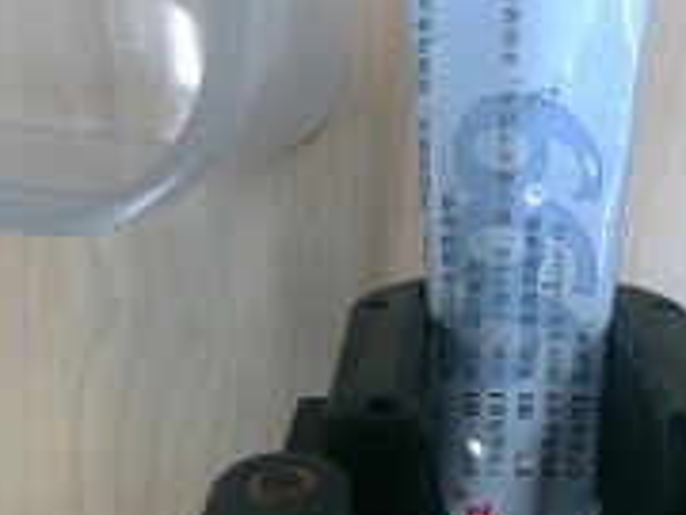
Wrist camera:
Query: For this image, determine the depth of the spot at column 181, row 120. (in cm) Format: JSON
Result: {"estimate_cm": 23.8}
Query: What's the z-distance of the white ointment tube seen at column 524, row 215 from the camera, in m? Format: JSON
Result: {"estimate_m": 0.085}
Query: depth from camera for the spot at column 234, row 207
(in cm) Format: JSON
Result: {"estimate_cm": 24.0}
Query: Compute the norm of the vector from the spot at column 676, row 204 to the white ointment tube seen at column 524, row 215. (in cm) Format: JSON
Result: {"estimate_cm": 14.6}
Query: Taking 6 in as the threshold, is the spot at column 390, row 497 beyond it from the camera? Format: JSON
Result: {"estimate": false}
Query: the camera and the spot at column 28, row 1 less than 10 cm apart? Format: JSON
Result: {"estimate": false}
